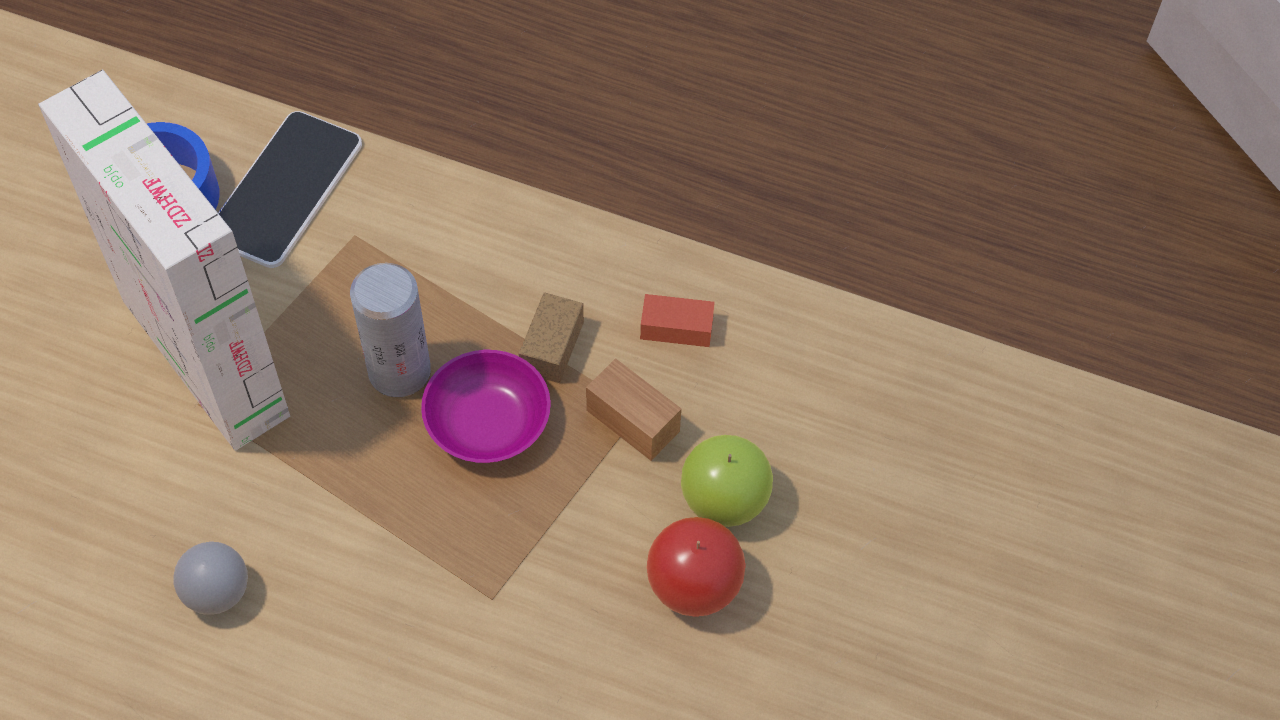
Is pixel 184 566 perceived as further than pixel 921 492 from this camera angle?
No

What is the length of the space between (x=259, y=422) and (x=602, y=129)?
44.03 inches

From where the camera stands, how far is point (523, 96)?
2.56 m

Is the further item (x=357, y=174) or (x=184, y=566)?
(x=357, y=174)

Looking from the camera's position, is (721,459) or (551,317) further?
(551,317)

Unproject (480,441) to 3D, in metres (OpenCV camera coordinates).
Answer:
(-0.133, 0.068, 1.526)

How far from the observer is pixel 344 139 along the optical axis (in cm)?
167.7

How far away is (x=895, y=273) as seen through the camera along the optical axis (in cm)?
242.4

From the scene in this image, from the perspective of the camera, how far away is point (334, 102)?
2553mm

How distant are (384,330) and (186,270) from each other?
19.7 centimetres

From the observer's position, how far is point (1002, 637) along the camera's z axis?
145.1 cm

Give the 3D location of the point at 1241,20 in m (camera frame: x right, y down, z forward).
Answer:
(0.770, -0.435, 2.351)

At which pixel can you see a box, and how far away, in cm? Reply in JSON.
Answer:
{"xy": [553, 335], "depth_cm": 154.5}

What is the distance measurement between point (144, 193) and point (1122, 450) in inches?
32.06

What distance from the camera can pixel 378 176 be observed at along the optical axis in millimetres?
1667

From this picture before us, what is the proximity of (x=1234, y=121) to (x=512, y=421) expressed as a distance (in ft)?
4.55

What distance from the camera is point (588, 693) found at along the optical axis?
4.668 ft

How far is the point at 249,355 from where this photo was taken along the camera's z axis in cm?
143.1
